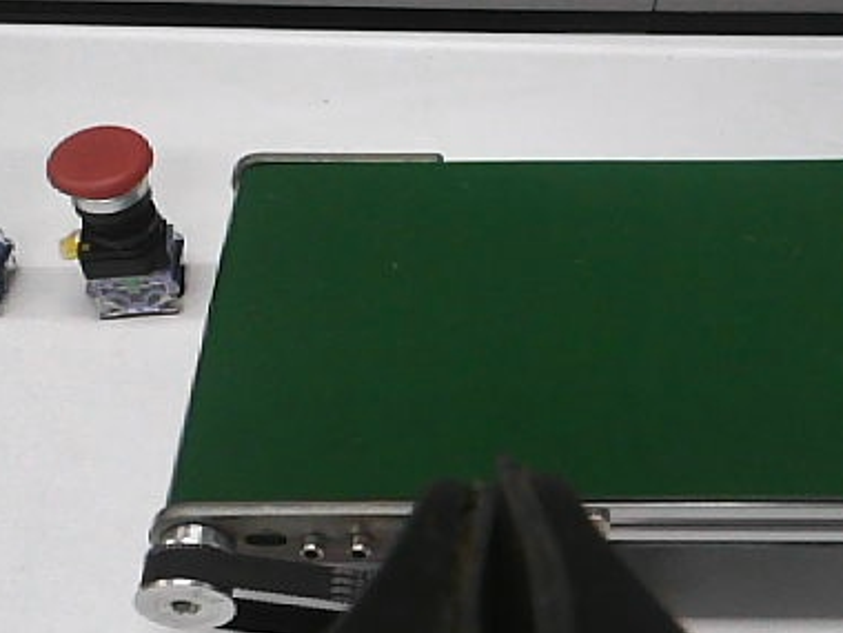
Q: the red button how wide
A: 1.5 inches
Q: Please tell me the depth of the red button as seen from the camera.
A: 16.1 inches
